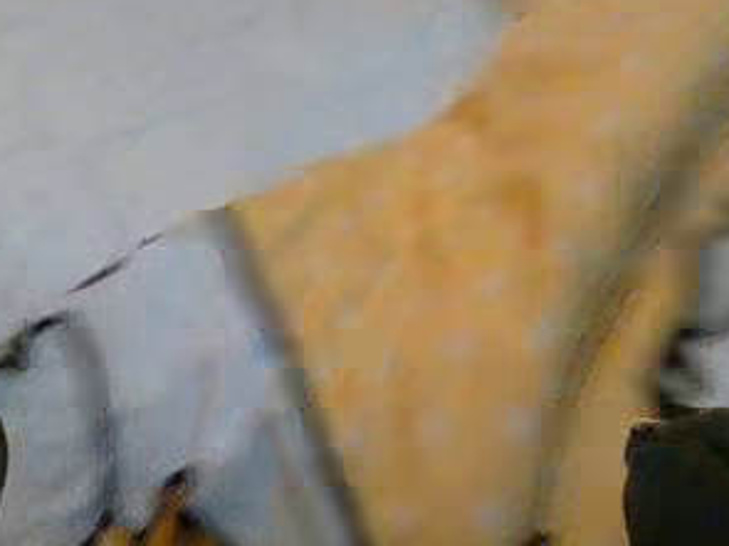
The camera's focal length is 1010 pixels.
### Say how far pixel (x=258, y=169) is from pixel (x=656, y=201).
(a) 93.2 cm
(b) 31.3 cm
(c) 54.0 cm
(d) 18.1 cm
(d)

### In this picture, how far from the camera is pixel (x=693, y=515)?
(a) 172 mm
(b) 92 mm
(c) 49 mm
(b)

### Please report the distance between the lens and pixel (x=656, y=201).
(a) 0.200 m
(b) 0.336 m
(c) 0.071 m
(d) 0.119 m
(b)

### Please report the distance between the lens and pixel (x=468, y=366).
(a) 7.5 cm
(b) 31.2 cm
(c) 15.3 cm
(b)

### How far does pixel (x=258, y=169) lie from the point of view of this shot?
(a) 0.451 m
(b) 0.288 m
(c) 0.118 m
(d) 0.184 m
(a)

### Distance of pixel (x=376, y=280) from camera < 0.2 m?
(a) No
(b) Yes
(a)

